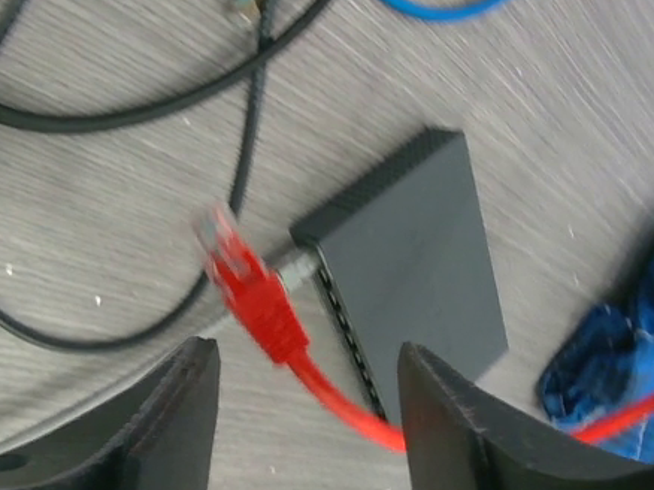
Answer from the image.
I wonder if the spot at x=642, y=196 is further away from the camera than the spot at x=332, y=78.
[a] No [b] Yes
b
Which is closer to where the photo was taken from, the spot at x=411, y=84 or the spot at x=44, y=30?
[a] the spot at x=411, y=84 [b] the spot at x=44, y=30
b
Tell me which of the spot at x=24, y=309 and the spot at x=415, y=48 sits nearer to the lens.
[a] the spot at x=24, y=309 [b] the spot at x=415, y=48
a
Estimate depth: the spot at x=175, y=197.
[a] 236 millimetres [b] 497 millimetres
a
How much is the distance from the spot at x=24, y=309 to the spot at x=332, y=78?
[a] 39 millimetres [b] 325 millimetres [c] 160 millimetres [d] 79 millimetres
c
